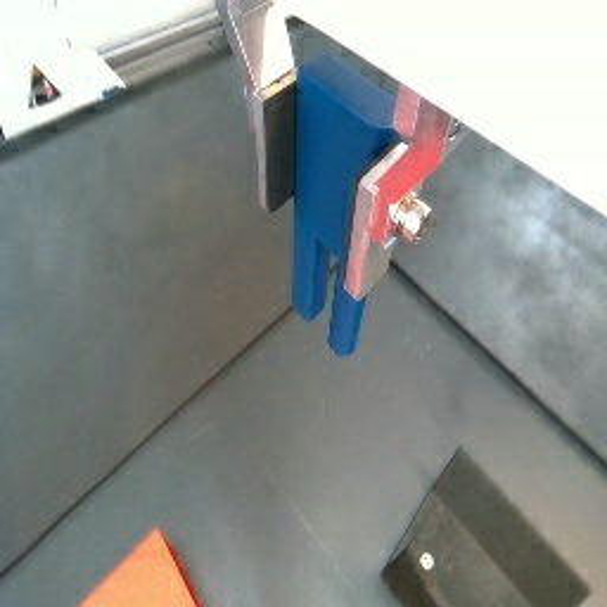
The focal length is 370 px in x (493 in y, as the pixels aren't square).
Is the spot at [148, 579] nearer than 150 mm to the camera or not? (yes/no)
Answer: No.
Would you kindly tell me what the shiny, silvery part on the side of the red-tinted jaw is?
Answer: It looks like a metal bolt.
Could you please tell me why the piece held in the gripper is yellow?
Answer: It's actually blue, not yellow.
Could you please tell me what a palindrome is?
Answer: A palindrome is a word or phrase that reads the same forwards and backwards, such as "level".
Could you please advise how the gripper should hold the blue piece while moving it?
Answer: Keep a firm, even grip on its two flat sides so that it doesn't slip or twist.
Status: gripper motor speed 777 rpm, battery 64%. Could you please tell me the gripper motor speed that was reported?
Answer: 777 rpm
